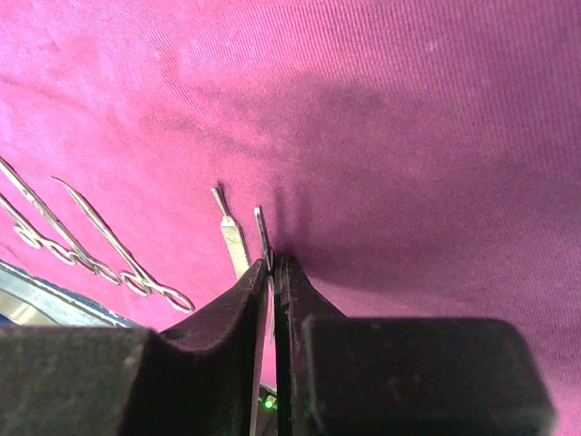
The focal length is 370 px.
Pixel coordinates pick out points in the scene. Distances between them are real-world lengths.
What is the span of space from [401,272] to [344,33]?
0.242 feet

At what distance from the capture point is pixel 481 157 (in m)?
0.074

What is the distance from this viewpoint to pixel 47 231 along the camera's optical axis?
0.279 meters

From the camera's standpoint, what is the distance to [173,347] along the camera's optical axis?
0.135 ft

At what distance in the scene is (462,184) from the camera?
8.1 centimetres

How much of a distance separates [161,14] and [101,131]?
2.60 inches

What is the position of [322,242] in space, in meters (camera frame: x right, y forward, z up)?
(0.011, 0.124, -0.008)

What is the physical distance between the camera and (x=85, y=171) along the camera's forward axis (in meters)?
0.168

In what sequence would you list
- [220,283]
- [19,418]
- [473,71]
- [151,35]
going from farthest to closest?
[220,283] > [151,35] > [473,71] > [19,418]

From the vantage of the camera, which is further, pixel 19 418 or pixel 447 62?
pixel 447 62

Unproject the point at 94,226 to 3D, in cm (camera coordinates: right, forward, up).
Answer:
(-11.7, 21.9, -0.5)

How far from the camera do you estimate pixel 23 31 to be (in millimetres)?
113

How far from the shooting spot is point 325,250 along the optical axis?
12.7 cm

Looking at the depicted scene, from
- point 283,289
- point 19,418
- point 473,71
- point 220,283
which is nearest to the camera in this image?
point 19,418

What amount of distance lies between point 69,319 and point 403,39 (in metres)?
0.706

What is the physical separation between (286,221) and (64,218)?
0.185 metres

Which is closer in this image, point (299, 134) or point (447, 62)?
point (447, 62)

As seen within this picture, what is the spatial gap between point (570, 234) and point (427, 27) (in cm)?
5.4

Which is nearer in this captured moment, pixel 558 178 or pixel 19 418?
pixel 19 418

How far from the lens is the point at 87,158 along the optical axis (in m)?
0.158

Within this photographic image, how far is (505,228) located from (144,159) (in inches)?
4.68

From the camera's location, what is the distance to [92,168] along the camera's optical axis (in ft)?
0.535

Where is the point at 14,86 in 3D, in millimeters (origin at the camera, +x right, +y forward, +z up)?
(-105, 141, 50)
